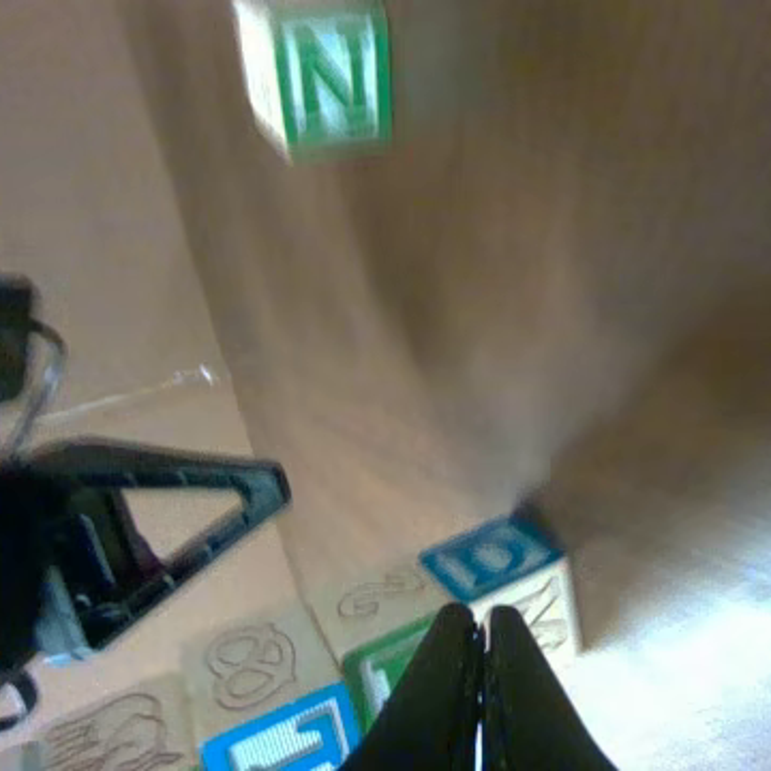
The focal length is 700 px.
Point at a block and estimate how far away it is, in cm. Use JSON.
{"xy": [313, 43], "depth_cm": 16.5}
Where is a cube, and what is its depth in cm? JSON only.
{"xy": [497, 566], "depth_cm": 16.9}
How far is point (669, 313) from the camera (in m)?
0.11
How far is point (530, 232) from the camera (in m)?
0.14
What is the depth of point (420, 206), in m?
0.18
